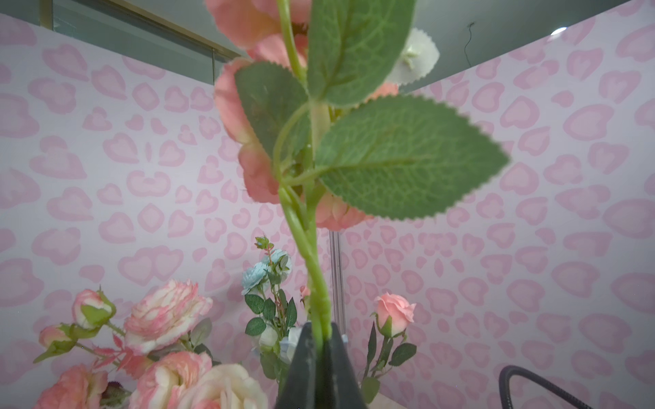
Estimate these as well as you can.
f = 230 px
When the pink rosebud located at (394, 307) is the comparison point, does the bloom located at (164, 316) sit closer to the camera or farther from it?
closer
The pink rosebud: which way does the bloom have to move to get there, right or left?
right
